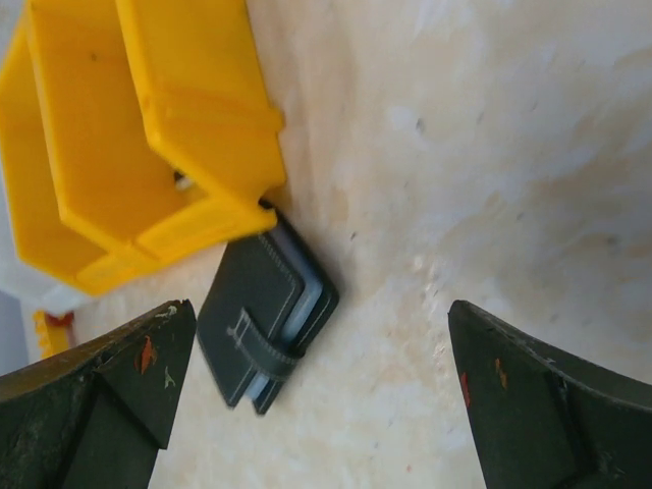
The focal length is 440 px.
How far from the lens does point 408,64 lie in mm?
185

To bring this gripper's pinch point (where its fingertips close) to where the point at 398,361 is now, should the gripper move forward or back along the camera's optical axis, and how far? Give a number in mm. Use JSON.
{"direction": "forward", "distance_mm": 54}

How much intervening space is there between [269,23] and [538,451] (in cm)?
23.4

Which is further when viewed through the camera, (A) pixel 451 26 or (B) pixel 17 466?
(A) pixel 451 26

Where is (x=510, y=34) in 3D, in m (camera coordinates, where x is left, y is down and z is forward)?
(-0.066, -0.075, 0.156)

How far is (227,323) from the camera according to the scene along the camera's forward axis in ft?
0.819

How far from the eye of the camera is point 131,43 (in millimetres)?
183

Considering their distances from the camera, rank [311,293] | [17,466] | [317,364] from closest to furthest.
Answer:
1. [17,466]
2. [311,293]
3. [317,364]

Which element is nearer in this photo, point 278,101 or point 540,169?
point 540,169

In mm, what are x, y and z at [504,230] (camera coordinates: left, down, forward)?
(-67, -5, 164)

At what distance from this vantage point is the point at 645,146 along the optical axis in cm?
13.3

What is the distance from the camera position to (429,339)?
191mm

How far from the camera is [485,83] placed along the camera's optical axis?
0.538 feet

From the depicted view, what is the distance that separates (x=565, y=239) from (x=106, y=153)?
0.823 feet

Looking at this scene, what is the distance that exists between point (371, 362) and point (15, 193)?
303 mm

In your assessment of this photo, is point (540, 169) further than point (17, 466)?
Yes

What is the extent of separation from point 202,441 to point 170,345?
0.245 m

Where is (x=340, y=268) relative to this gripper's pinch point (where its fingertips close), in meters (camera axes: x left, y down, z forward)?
(-0.010, -0.009, 0.073)

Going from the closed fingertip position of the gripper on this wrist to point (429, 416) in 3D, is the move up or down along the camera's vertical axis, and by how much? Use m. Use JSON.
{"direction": "down", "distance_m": 0.055}

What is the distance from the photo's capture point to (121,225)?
258mm

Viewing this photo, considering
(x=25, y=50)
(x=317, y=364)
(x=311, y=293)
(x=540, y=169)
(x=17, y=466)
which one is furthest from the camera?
(x=25, y=50)

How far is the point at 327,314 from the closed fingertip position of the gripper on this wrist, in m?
0.068

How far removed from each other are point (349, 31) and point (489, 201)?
10.3 cm

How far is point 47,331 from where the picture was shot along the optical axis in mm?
497

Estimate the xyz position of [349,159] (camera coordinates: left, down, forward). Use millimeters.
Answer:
(-11, -41, 211)

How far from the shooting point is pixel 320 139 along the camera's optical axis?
0.730ft

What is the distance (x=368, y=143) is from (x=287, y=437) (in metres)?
0.179
